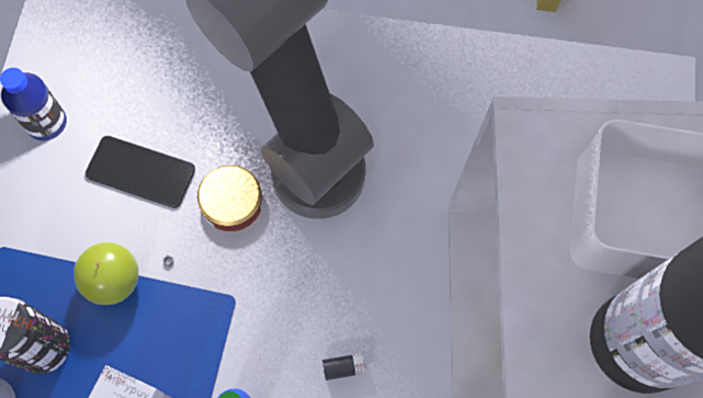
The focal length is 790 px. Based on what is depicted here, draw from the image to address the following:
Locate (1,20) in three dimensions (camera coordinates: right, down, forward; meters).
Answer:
(-0.983, -0.503, 2.191)

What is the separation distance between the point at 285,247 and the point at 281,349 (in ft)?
0.443

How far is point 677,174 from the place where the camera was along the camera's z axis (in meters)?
0.746

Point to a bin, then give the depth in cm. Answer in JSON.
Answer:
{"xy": [650, 194], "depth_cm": 73.9}

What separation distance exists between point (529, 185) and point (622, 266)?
4.36 inches

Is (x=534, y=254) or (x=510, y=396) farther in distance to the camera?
(x=534, y=254)

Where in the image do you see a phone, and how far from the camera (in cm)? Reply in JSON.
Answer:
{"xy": [140, 171], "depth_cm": 106.9}

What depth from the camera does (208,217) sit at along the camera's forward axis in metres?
1.023

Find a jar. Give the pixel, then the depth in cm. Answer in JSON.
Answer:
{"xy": [20, 336], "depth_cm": 84.8}

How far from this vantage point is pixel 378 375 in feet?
3.252

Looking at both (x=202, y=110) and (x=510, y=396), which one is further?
(x=202, y=110)

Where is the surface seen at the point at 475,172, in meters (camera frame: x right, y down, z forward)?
(0.143, -0.030, 0.921)

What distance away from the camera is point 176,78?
1.128 metres

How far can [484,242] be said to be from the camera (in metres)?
1.041

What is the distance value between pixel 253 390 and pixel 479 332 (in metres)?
0.293

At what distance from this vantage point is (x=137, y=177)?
1.066 meters

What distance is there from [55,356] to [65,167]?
272mm

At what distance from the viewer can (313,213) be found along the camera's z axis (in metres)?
1.035

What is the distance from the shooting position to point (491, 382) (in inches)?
38.54
